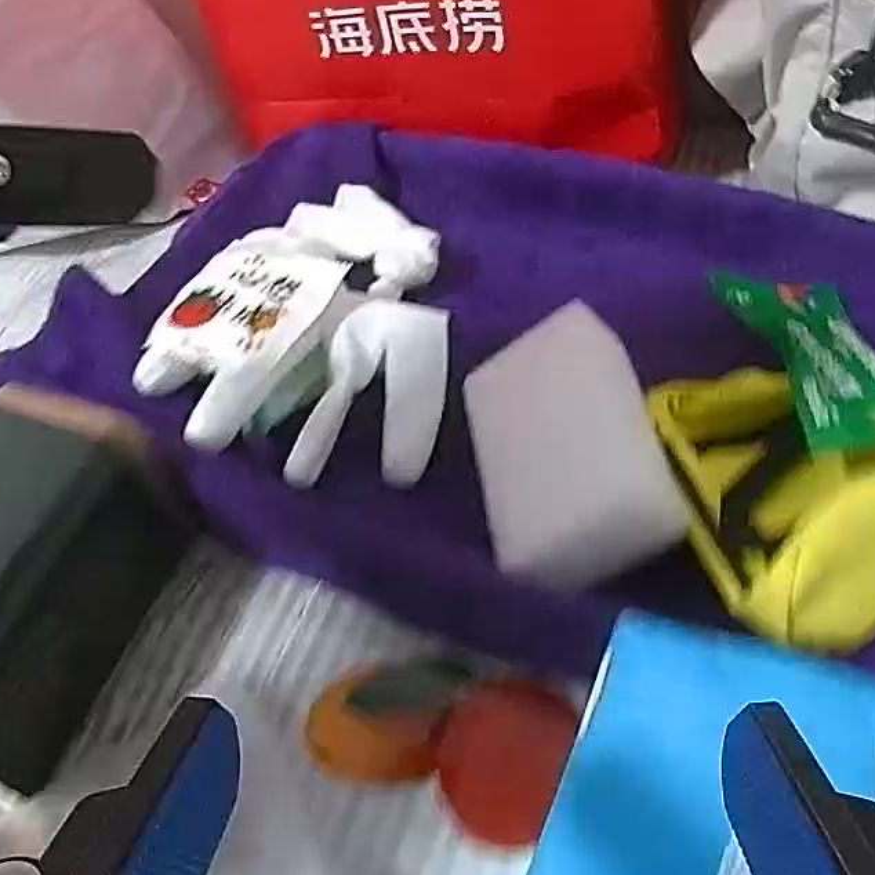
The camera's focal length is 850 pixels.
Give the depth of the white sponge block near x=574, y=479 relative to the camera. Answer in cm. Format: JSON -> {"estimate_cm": 23.6}
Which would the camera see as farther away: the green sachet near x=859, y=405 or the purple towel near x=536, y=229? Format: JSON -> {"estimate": "purple towel"}
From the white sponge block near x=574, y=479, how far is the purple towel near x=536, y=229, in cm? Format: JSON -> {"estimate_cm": 17.6}
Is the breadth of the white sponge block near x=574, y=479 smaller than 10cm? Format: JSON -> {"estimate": true}
